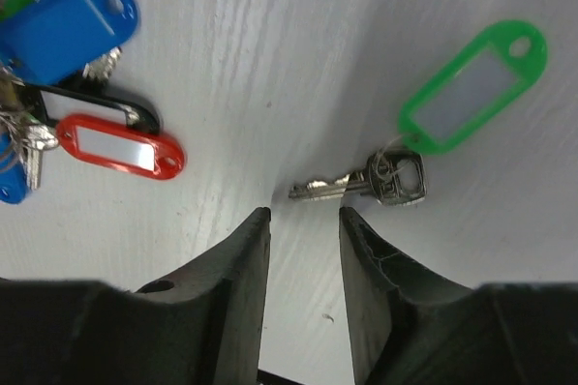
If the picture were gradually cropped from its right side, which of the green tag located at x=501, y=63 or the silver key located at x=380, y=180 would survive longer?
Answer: The silver key.
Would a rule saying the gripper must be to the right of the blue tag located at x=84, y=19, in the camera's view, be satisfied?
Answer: Yes.
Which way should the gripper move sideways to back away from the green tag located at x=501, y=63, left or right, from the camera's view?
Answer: Left.
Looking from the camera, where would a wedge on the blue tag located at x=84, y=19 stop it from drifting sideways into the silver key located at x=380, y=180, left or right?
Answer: Right.
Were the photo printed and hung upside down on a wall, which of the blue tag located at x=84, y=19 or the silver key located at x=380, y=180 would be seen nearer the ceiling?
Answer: The silver key.
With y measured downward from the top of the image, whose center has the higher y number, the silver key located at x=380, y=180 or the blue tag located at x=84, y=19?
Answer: The silver key.
